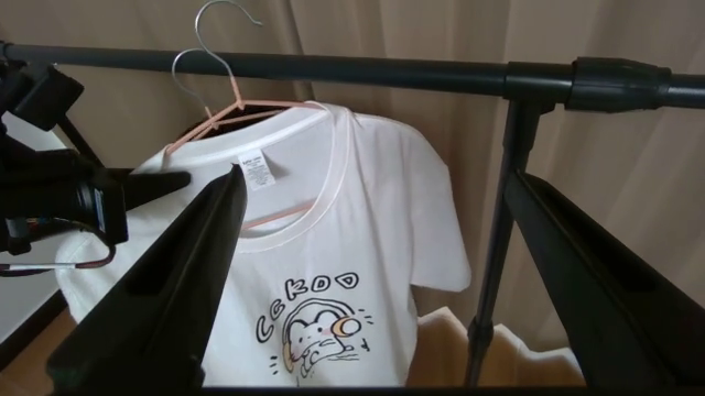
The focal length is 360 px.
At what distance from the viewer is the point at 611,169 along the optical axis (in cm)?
62.6

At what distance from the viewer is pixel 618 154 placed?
1.962 feet

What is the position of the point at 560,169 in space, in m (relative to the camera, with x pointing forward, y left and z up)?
(0.679, -0.399, 0.053)

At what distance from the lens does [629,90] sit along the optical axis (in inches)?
8.28

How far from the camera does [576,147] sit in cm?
63.2

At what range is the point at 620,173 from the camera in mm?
618

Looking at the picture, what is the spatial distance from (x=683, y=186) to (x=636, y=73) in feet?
1.744

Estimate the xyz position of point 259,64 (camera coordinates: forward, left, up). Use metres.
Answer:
(0.329, 0.086, 0.124)

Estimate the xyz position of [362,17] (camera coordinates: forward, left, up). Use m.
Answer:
(0.576, -0.018, 0.293)

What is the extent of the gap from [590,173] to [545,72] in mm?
533

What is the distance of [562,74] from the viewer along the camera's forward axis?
22.4cm

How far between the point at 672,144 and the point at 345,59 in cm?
55.8

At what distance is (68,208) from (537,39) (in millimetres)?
606

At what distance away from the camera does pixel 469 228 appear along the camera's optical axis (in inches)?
34.82

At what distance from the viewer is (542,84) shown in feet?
0.752

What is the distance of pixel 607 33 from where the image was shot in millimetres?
473

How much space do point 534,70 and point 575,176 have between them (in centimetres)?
54.3
